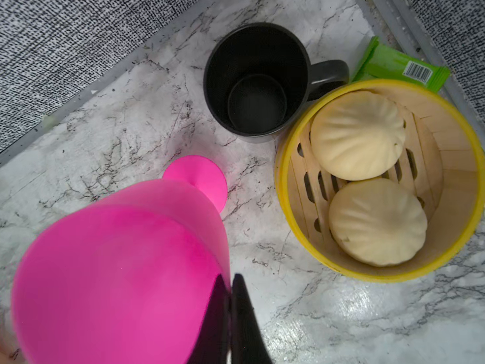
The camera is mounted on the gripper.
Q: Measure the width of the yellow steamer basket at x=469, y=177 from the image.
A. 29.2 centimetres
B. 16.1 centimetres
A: B. 16.1 centimetres
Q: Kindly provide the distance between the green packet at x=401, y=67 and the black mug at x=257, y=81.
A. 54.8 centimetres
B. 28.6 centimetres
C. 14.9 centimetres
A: C. 14.9 centimetres
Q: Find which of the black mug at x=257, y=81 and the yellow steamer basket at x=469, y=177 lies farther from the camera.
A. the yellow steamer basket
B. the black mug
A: B. the black mug
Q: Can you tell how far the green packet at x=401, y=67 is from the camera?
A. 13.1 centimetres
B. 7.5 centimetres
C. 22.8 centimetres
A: C. 22.8 centimetres
